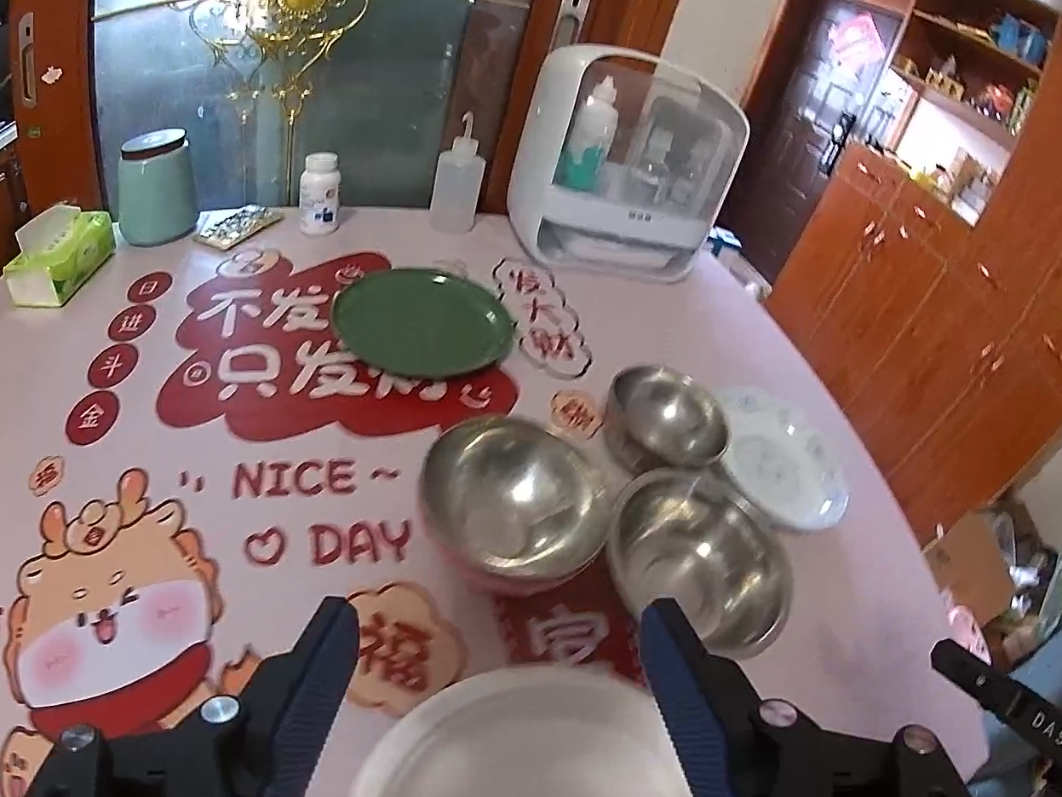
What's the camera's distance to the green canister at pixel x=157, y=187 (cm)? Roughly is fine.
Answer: 47 cm
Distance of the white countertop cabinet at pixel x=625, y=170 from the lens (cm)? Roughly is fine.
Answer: 56 cm
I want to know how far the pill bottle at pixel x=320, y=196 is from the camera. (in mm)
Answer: 544 mm
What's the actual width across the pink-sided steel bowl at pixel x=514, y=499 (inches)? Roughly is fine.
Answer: 5 in
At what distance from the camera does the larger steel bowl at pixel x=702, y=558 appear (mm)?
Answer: 394 mm
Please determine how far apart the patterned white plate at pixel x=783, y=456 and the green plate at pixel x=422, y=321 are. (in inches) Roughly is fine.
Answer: 16 in
